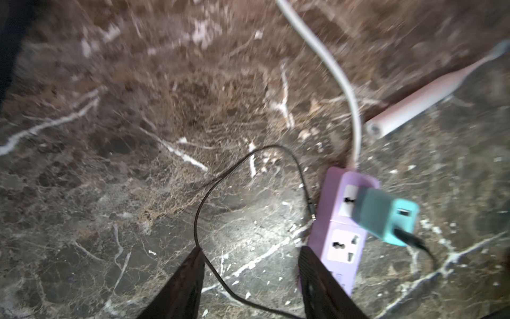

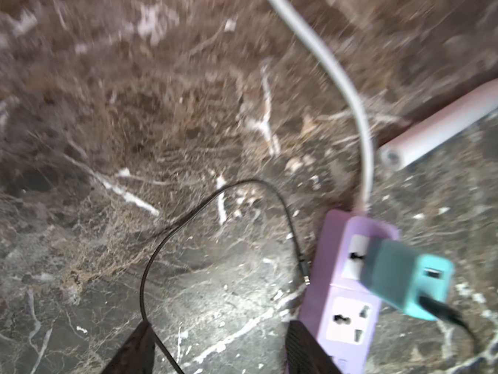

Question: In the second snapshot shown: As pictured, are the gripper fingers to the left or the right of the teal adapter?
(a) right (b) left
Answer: (b) left

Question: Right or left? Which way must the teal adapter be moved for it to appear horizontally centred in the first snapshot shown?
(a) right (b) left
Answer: (b) left

